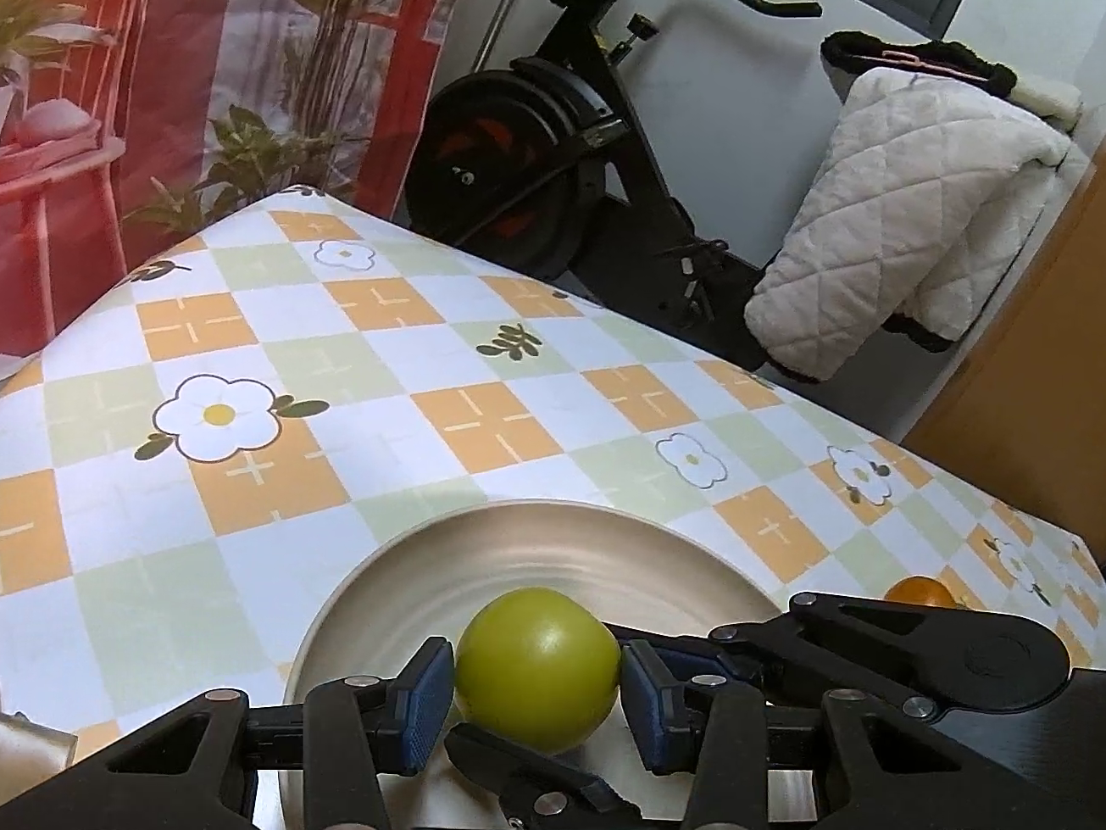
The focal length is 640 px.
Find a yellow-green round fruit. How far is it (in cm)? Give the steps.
Position in the image: (538, 666)
Edge pixels: (464, 631), (612, 705)
Size in the image = sqrt((612 - 464)^2 + (705 - 631)^2) = 165 px
Physical size: about 4.1 cm
Distance = focal length * physical size / size in the image = 640 * 4.1 / 165 = 15.9 cm
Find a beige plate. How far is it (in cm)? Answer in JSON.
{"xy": [636, 575], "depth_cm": 24.1}
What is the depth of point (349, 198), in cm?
87.9
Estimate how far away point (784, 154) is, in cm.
105.4
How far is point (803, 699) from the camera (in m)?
0.145
